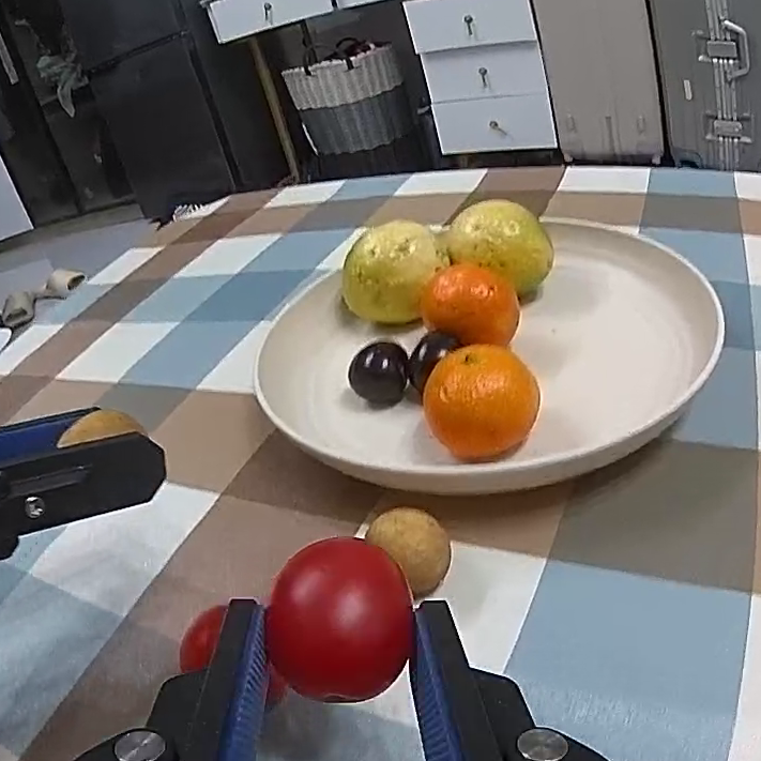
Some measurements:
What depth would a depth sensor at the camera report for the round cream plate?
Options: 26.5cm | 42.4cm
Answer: 26.5cm
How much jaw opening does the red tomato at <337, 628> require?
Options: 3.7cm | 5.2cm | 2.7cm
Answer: 2.7cm
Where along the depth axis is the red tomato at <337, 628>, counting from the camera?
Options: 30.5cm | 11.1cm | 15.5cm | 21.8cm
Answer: 11.1cm
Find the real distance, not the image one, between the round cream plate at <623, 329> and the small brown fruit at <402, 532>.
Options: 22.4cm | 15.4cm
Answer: 15.4cm
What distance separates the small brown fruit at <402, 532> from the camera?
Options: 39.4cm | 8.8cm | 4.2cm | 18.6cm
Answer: 18.6cm
